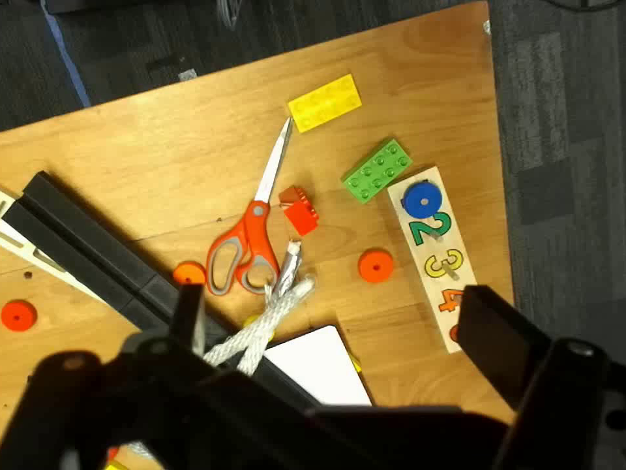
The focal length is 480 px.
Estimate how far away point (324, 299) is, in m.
0.541
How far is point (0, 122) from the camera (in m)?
1.384
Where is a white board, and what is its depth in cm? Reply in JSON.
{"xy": [323, 365], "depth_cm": 53.9}
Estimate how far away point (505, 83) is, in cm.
128.9
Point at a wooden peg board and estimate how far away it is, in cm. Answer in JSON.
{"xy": [430, 261], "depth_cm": 51.3}
